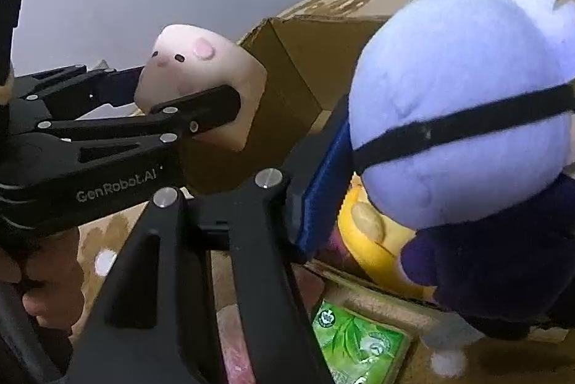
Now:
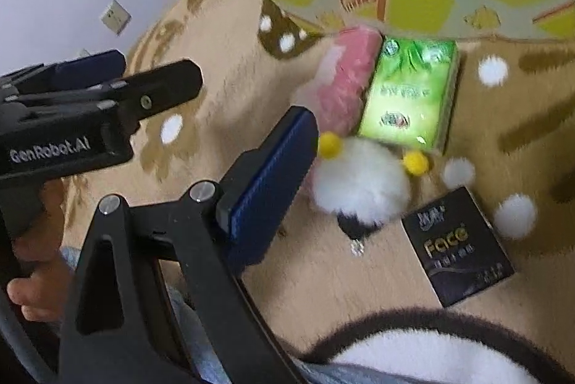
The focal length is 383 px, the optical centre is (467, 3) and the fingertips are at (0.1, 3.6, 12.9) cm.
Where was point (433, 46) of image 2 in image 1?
[375, 334]
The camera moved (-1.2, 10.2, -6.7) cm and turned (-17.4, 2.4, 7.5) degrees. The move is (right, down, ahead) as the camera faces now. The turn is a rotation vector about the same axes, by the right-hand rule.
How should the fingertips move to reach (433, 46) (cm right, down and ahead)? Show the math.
Same point in image 1: (375, 334)
Lens distortion: too large to triangulate
Estimated depth ~ 25.1 cm
Right of the camera = (x - centre x) * depth / focal length = (433 - 467) * 25.1 / 383 = -2.2 cm
Down from the camera = (y - centre y) * depth / focal length = (46 - 3) * 25.1 / 383 = 2.8 cm
Offset = (right, down, depth) - fingertips = (-2.2, 2.8, 25.1) - (0.1, 3.6, 12.9) = (-2.3, -0.8, 12.2) cm
Between the fingers? no
